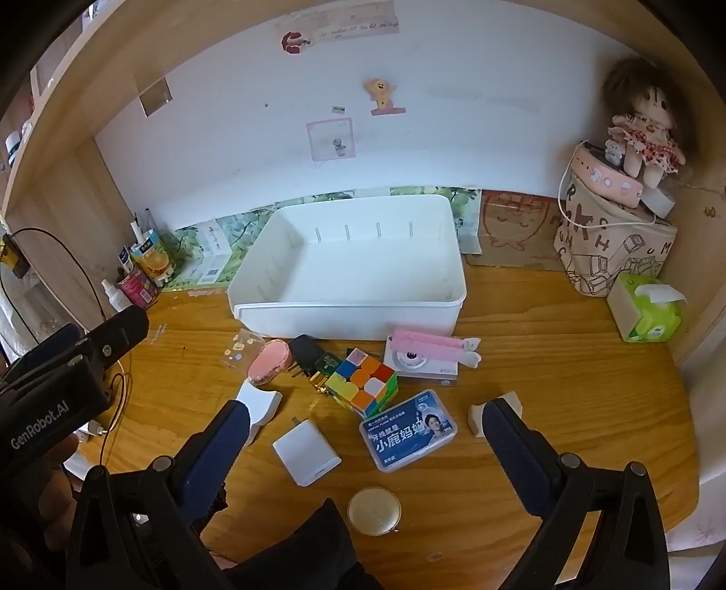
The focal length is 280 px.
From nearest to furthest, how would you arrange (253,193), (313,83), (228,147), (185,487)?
1. (185,487)
2. (313,83)
3. (228,147)
4. (253,193)

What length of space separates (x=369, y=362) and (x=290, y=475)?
163mm

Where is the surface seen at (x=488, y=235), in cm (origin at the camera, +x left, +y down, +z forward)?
(-22.6, -16.1, 47.7)

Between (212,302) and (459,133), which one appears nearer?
(459,133)

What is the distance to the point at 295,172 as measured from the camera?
0.426m

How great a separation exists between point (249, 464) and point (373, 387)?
0.187m

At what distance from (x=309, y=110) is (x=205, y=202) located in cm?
29.7

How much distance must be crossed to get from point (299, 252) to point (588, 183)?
20.61 inches

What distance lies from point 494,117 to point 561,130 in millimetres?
120

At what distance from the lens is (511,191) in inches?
15.68

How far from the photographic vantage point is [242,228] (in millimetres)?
529

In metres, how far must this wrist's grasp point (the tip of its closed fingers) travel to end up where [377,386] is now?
0.152

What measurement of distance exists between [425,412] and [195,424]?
32.1cm

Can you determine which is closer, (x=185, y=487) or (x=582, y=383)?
(x=185, y=487)

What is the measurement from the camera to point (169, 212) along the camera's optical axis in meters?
0.492

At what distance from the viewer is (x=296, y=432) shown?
28.3cm

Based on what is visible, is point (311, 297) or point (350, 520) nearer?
point (350, 520)

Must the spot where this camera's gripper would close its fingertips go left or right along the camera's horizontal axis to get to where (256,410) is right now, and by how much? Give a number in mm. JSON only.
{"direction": "left", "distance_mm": 139}

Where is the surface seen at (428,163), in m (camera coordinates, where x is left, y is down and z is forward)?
(-0.096, -0.252, 0.389)

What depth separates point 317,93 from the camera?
0.310 m

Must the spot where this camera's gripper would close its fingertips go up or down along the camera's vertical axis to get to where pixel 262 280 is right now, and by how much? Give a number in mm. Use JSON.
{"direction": "up", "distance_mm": 104}

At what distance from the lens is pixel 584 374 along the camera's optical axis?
0.293 meters

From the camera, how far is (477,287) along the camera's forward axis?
413 mm

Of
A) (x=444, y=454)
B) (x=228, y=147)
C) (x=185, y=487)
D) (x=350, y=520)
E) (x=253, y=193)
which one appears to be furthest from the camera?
(x=253, y=193)

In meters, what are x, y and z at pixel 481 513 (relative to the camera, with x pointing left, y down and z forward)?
(-0.118, 0.201, 0.225)

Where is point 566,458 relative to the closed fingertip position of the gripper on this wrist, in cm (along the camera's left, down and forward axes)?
(-6.0, 0.5, -6.7)

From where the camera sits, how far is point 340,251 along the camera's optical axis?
1.673 feet
